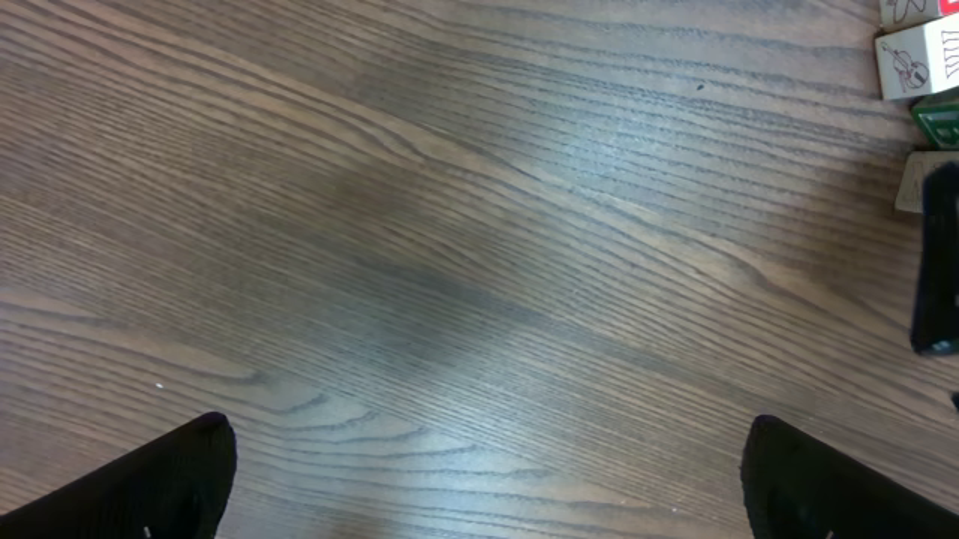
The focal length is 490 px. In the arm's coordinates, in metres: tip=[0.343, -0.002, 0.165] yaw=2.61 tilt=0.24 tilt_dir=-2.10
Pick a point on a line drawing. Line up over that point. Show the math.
Line drawing: at (914, 72)
Where the gripper would land: (480, 265)
Offset right in the picture: about 0.196 m
Offset up in the picture: about 0.098 m
Picture right, in the arm's axes = (cos(yaw), sin(yaw)) = (cos(2.61), sin(2.61)) = (-0.862, 0.507)
Picture up, in the arm's axes = (-sin(yaw), cos(yaw)) = (-0.507, -0.862)
Move = offset right * picture right + offset up * picture up = 0.196 * (-0.862, 0.507) + 0.098 * (-0.507, -0.862) = (-0.219, 0.015) m
Goal = tip + move = (0.343, -0.002) + (-0.219, 0.015) = (0.124, 0.013) m
Length of the move = sqrt((-0.219)^2 + 0.015^2) = 0.220 m
Lined up before moving (within 0.02 m)? 0.220 >= 0.02, so no
